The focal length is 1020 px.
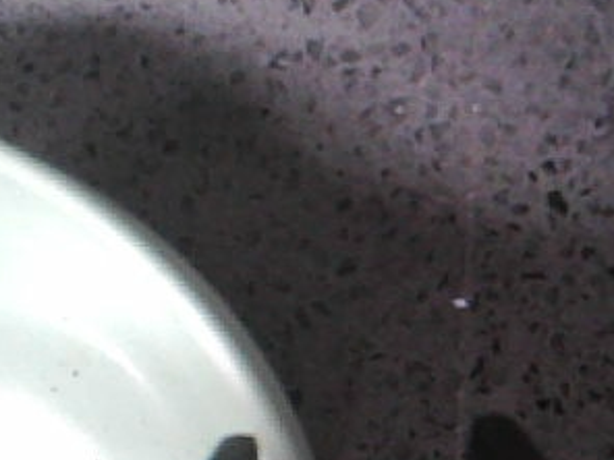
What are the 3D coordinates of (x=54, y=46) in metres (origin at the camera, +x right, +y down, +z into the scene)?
(-0.040, -0.029, 0.165)

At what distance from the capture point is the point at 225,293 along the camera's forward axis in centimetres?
16.3

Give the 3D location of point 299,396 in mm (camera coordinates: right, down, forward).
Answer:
(-1, 26, 162)

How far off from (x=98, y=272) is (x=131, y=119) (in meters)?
0.027

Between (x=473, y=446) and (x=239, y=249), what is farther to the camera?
(x=239, y=249)

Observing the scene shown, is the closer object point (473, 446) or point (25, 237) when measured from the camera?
point (473, 446)

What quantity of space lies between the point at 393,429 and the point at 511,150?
0.155 ft

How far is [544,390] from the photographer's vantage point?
0.156m

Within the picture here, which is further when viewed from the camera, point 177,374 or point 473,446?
point 177,374

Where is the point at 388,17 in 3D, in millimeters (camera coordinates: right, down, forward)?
(13, -33, 157)

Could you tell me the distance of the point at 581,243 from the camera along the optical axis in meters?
0.153

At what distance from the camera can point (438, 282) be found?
157 mm

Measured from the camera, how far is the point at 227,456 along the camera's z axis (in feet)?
0.347

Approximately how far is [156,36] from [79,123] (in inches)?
0.73

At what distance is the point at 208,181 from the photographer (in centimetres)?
16.3

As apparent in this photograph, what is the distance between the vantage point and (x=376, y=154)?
158 mm

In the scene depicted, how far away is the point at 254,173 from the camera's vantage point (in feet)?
0.529

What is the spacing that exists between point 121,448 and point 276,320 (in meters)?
0.033

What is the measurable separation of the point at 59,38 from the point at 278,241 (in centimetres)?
4.8

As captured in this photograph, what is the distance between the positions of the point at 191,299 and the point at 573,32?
0.260ft

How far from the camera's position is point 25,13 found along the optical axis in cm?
16.6
